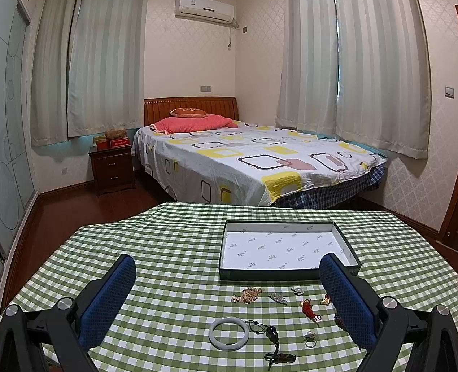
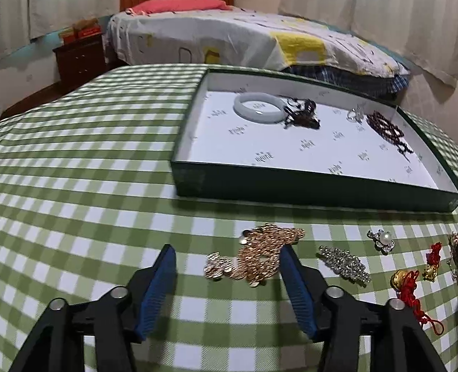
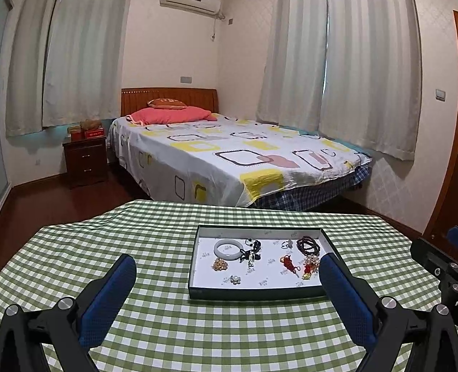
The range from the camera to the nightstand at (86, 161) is one hundred eighty-seven centimetres.
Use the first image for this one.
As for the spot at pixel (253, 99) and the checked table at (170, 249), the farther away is the spot at pixel (253, 99).
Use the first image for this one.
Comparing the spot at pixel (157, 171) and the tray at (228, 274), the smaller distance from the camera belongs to the tray at (228, 274).
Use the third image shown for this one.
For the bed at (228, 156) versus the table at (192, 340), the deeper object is the bed.
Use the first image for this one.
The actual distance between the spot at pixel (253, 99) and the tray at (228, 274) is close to two hundred eighty-four centimetres.
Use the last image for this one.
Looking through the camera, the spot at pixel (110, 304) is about eight centimetres away.
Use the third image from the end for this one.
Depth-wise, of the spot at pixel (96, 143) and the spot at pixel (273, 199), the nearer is the spot at pixel (273, 199).
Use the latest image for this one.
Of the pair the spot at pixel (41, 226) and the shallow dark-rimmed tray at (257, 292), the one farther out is the spot at pixel (41, 226).
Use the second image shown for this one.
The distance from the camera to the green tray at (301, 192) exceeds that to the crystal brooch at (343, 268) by three centimetres.
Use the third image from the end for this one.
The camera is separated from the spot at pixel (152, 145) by one hundred ninety-four centimetres.
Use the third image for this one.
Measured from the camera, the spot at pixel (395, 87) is one hundred twenty-five centimetres away.
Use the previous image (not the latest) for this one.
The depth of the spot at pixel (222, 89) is thirty centimetres.
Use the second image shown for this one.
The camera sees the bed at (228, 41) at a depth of fifty-four centimetres.
